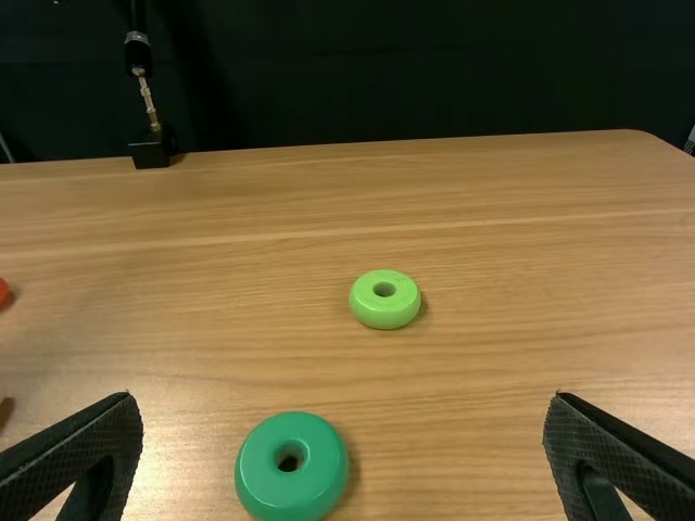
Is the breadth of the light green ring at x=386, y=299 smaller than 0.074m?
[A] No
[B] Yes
B
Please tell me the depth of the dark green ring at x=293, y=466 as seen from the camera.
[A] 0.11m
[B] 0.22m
B
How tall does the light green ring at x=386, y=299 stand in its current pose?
0.02m.
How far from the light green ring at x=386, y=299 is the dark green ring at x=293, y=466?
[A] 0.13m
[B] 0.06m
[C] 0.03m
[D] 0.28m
A
